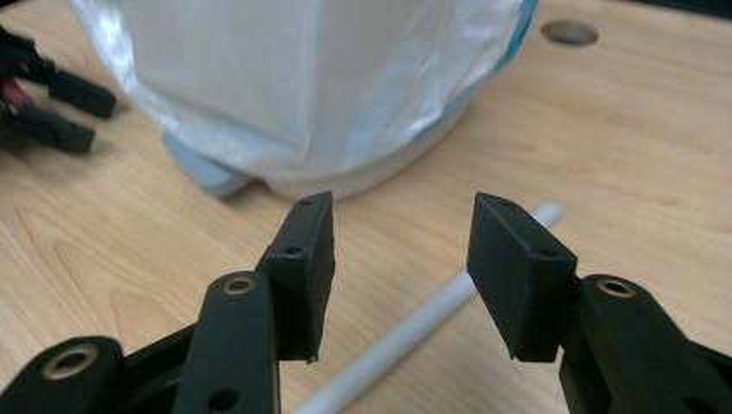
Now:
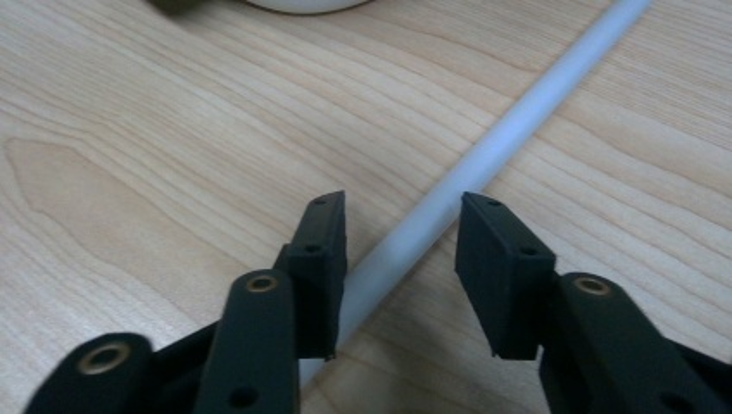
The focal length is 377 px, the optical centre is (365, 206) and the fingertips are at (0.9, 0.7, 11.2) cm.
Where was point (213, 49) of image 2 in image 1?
[251, 227]
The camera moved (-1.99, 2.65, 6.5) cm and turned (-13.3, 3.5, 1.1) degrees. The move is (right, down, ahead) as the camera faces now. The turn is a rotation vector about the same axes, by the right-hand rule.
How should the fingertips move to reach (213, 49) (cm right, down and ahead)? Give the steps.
Same point in image 1: (251, 227)
Lens distortion: small
Without the rotation = (251, 227) rotated by (13.3, -3.5, -1.1) degrees = (223, 141)
Shift in y = 141 - 49 = 92 px
Pixels from centre = 141 - 206 = -65 px
Depth = (focal length · move down - pixels from centre · move ahead) / shift = (377 · 2.65 - (-65) · 6.5) / 92 = (999.05 - (-422.5)) / 92 = 1421.55 / 92 = 15.5 cm
Right of the camera = (x - centre x) · depth / focal length = (213 - 365) · 15.5 / 377 = -6.2 cm
Down from the camera = (y - centre y) · depth / focal length = (49 - 206) · 15.5 / 377 = -6.5 cm
From the fingertips = (right, down, depth) - fingertips = (-6.2, -6.5, 15.5) - (0.9, 0.7, 11.2) = (-7.1, -7.2, 4.3) cm
If I closed now, would that point be between the fingertips? no
